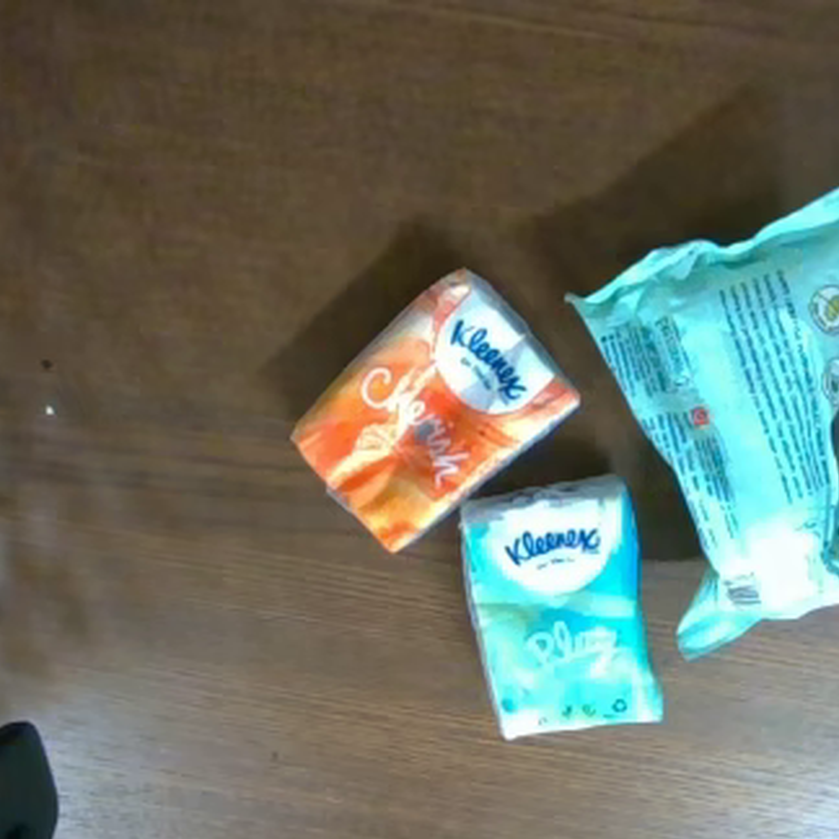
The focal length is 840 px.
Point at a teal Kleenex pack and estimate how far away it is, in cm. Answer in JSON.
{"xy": [550, 539], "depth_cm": 25.1}
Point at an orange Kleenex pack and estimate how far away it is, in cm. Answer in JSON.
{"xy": [451, 392], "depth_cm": 25.1}
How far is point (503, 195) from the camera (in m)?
0.263
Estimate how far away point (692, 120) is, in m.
0.254
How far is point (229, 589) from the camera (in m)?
0.295
